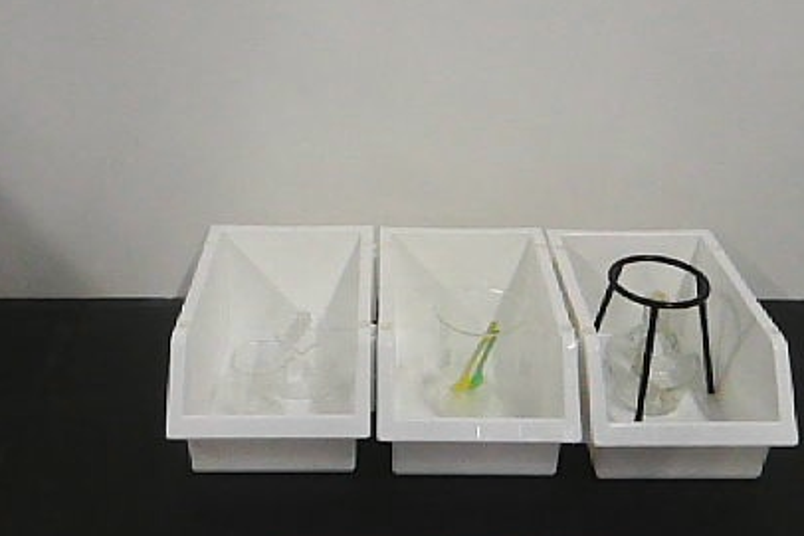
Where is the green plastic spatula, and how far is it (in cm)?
(476, 374), 83.7 cm
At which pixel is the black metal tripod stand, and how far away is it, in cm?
(614, 273), 90.6 cm
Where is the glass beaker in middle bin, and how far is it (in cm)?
(472, 327), 92.7 cm
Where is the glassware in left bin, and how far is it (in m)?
(270, 374), 0.863 m
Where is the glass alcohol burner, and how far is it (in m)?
(670, 386), 0.857 m
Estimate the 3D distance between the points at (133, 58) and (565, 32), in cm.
40.1
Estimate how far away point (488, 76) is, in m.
0.920
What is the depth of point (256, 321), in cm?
94.7
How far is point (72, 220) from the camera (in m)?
0.983
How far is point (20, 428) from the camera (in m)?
0.837
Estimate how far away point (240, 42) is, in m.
0.905
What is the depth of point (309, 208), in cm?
97.4
